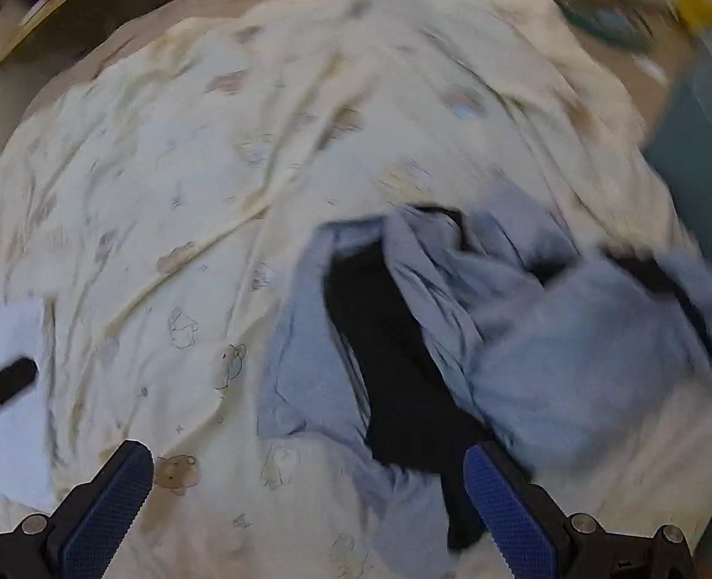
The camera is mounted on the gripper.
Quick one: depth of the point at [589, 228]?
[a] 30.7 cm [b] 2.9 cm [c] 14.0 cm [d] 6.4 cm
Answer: a
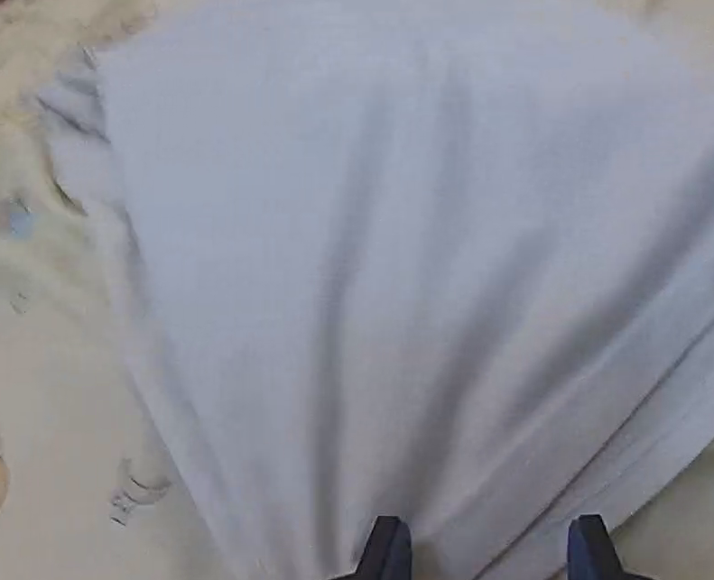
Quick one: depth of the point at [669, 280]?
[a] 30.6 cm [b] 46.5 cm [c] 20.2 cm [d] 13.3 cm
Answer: d
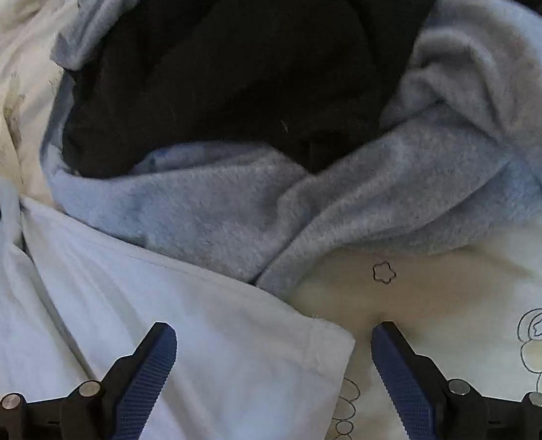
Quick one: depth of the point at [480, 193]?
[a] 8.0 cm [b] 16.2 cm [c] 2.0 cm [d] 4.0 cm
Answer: a
